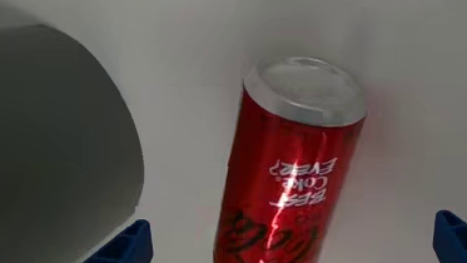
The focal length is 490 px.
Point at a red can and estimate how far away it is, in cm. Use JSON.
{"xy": [294, 143], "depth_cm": 18.6}
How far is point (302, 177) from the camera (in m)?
0.193
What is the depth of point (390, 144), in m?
0.224
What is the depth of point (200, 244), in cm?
31.8
